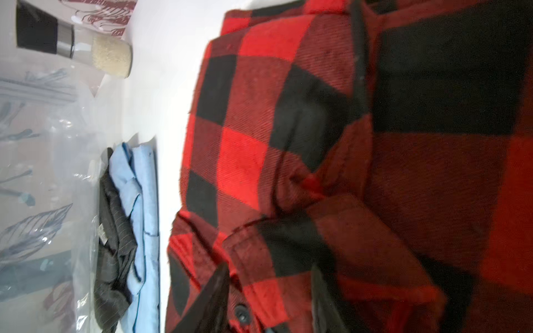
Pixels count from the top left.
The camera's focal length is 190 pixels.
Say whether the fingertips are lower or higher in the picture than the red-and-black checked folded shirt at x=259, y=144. In the picture, the fingertips appear lower than the red-and-black checked folded shirt at x=259, y=144.
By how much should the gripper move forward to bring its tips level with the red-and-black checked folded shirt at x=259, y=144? 2.7cm from the fingertips.
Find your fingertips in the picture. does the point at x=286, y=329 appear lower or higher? The point at x=286, y=329 is lower in the picture.
